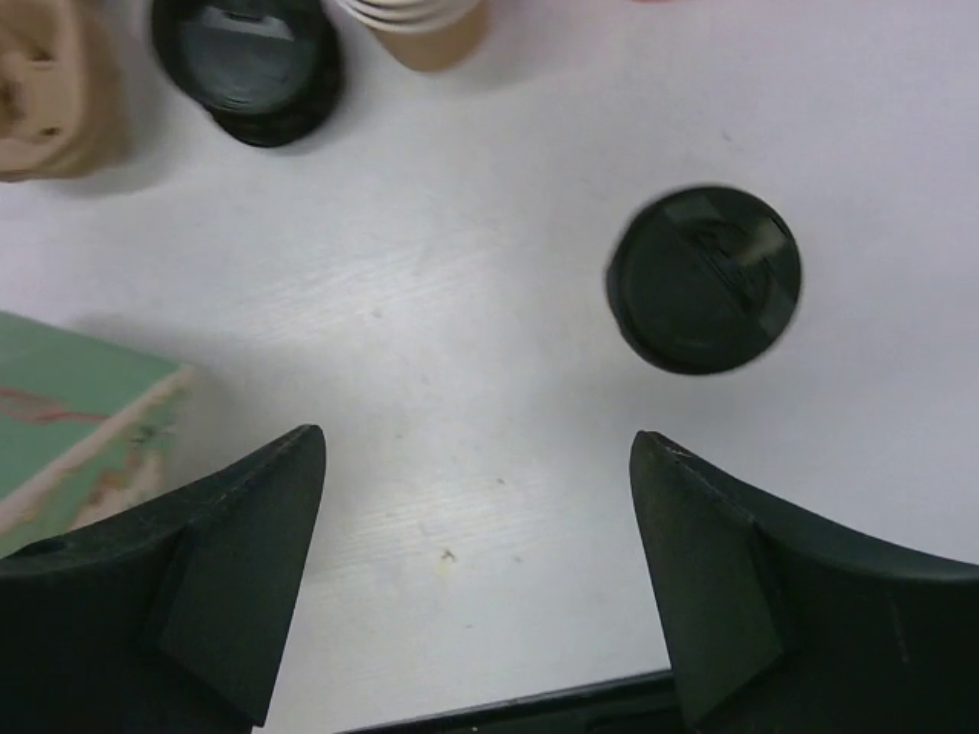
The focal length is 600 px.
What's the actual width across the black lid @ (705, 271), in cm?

That'd be about 8.5 centimetres.

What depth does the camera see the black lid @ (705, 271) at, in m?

It's roughly 0.271 metres from the lens.

